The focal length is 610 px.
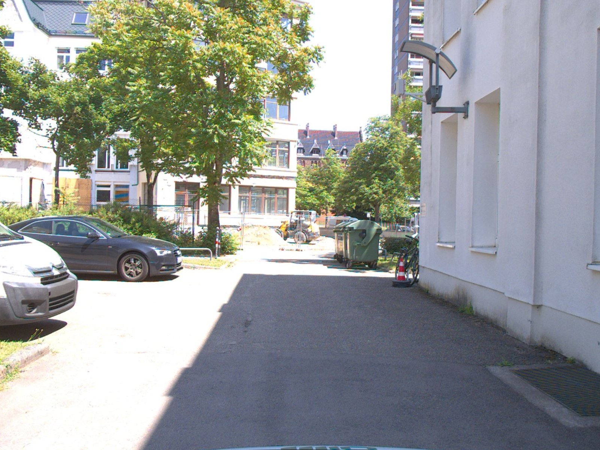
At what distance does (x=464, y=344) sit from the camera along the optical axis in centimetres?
722

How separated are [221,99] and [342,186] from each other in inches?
1779

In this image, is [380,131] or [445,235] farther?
[380,131]

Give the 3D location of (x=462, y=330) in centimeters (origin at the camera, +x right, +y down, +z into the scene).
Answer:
(218, 136, 817)

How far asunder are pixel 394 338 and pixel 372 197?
198 feet

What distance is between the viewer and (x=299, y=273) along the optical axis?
53.1 feet

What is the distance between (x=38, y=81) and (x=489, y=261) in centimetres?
1929

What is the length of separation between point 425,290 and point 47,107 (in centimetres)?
1585

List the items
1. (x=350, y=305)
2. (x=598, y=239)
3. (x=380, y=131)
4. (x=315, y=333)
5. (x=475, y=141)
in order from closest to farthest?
(x=598, y=239) < (x=315, y=333) < (x=475, y=141) < (x=350, y=305) < (x=380, y=131)

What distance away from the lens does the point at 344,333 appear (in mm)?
7925

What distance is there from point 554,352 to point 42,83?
2078 cm

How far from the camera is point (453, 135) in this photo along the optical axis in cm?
1182

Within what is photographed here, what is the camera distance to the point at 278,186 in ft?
184

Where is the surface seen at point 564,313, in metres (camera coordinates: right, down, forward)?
(2.94, 0.94, 6.75)

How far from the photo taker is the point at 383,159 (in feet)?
214

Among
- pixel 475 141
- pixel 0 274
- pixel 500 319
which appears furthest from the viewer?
pixel 475 141

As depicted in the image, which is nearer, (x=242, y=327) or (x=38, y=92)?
(x=242, y=327)

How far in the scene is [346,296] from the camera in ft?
38.6

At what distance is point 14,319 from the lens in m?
6.93

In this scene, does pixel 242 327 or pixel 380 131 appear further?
pixel 380 131

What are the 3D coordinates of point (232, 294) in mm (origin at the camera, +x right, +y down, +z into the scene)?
(-1311, 1287, 11719)

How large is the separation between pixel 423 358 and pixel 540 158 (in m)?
2.68

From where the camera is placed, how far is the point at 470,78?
10.1 metres
